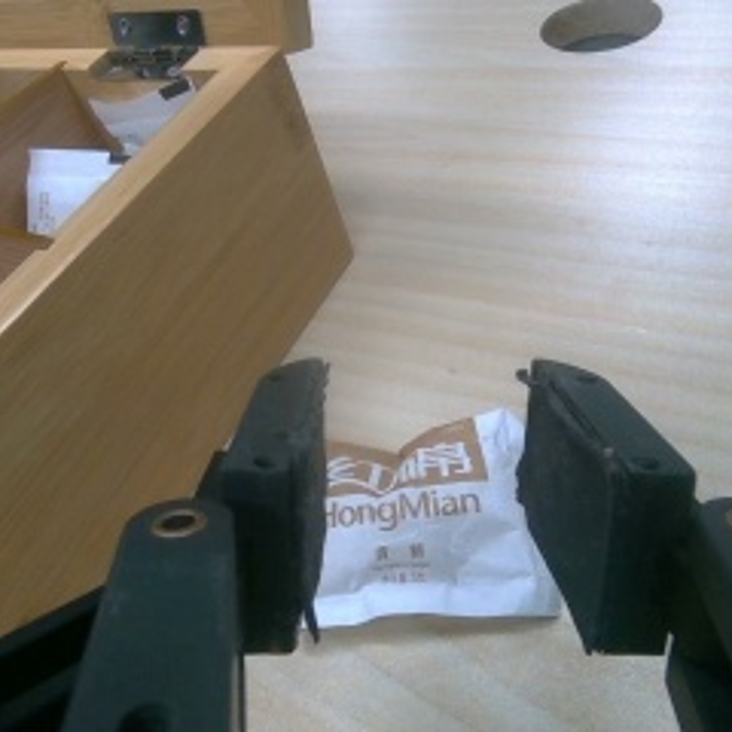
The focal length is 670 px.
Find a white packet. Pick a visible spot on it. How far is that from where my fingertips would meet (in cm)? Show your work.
Where the fingertips would meet: at (417, 404), depth: about 11.2 cm
White packet: at (431, 550), depth: about 14.3 cm
Ahead = object depth - fingertip depth = 14.3 - 11.2 = 3.1 cm
Right of the fingertips: about 0.6 cm
Down from the fingertips: about 3.3 cm
Distance = sqrt(ahead^2 + right^2 + down^2) = sqrt(3.1^2 + 0.6^2 + 3.3^2) = 4.6 cm
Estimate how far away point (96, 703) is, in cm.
4.9
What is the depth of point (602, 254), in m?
0.200
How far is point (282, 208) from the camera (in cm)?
18.7
